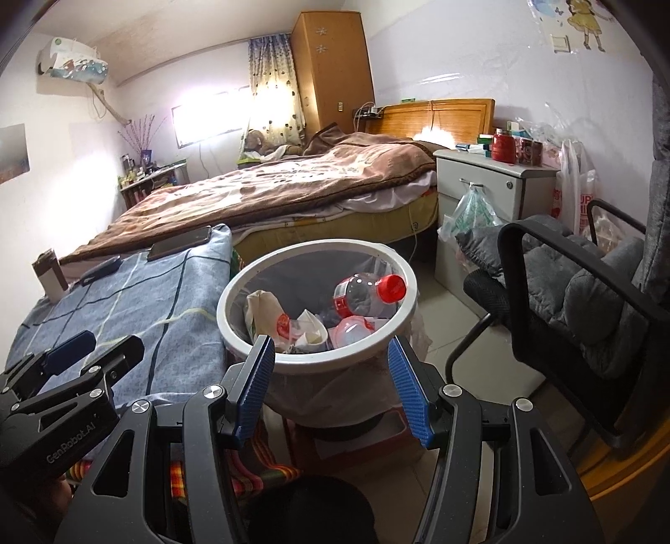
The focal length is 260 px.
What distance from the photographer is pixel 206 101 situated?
214.1 cm

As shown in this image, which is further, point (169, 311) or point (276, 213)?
point (276, 213)

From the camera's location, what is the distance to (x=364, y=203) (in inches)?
34.69

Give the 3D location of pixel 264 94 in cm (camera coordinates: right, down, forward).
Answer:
(-69.5, -199.5, 222.2)

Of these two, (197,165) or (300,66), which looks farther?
(197,165)

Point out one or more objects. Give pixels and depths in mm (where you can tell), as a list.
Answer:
- black chair (565, 293)
- red cap (392, 288): 265 mm
- paper bag (263, 309): 325 mm
- white bin (235, 334)

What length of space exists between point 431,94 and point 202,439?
1.84 m

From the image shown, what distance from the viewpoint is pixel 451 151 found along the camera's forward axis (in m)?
0.79

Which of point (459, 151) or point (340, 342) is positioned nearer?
point (340, 342)

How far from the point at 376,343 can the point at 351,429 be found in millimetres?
249

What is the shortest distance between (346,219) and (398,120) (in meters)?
1.21

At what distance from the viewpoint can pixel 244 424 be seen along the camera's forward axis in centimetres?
7.0

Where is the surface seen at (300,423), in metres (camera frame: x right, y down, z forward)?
(-0.033, 0.171, 0.269)

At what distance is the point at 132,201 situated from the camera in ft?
6.92

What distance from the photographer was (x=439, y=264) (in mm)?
1032

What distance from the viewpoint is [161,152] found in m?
2.24

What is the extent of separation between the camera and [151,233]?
76.8 centimetres

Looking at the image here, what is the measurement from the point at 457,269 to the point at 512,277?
0.67 m
